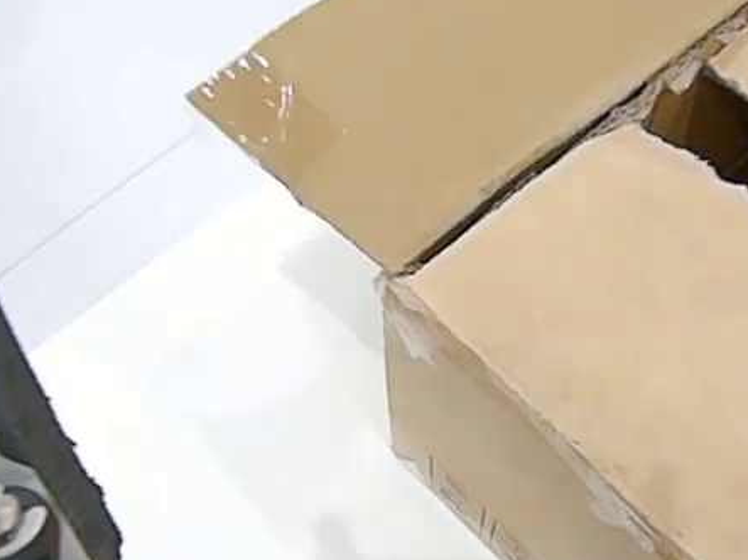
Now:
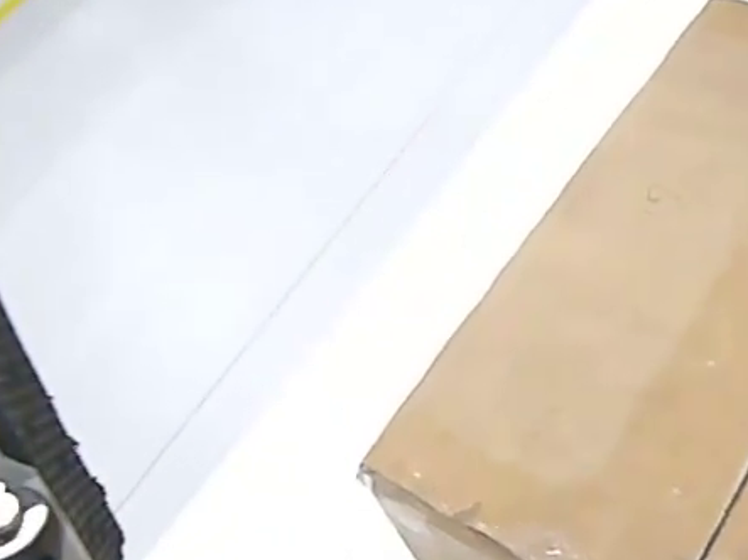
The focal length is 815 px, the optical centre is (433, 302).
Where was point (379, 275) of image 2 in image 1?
hidden
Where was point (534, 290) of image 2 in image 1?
[594, 145]
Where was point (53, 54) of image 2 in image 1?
out of view
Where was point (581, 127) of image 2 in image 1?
hidden
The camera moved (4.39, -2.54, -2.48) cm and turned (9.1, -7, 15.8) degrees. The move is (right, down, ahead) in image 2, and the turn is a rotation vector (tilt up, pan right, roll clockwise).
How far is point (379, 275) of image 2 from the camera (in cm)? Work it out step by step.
Match in image 1: hidden, so can't triangulate
Estimated depth ≈ 56.8 cm
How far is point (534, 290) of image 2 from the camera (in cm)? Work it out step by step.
Match in image 1: (594, 145)
Lens distortion: small
Corrected for the turn = (594, 145) rotated by (-9.1, 7, -15.8) degrees = (663, 221)
Parallax in x = 663 − 534 = 129 px
Pixels from centre = 663 − 433 = 230 px
Depth = (focal length × move right − pixels from centre × move ahead) / parallax = (815 × 4.39 − 230 × (-2.48)) / 129 = (3577.85 − (-570.4)) / 129 = 4148.25 / 129 = 32.2 cm
